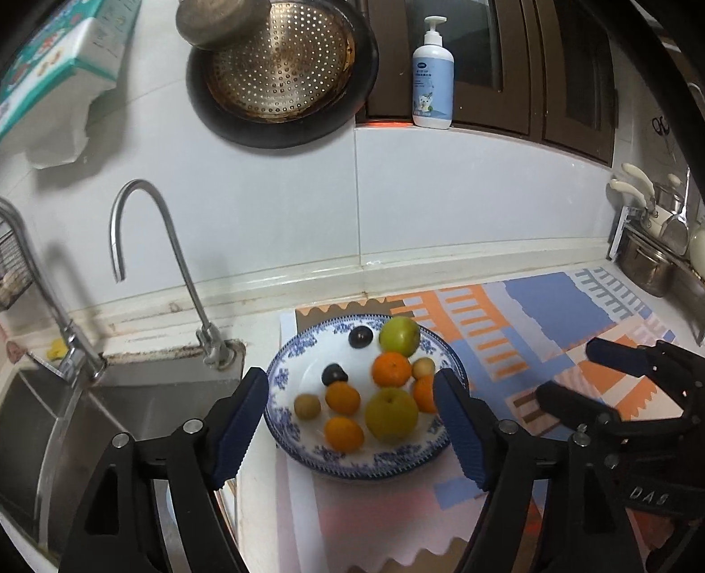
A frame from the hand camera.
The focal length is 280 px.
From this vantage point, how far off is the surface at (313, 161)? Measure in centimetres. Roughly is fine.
33 centimetres.

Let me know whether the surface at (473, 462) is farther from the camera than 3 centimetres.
Yes.

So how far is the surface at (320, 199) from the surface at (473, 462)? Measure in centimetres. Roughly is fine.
35 centimetres.

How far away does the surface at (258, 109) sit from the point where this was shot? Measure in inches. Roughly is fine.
10 inches.

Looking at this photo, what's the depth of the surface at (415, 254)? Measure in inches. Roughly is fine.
17 inches.

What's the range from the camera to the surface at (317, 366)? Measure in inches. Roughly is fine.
12 inches.

